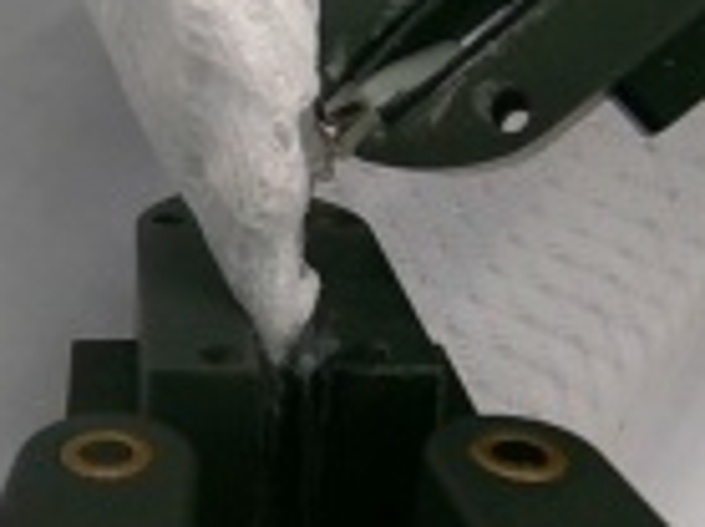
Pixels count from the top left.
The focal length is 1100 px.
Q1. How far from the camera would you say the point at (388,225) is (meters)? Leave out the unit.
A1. 0.139

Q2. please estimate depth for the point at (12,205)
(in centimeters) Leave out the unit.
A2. 11.7

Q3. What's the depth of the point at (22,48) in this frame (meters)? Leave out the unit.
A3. 0.121

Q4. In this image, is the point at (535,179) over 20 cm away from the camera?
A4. no

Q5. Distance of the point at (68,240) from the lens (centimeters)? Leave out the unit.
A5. 12.0

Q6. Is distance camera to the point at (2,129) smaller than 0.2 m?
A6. yes

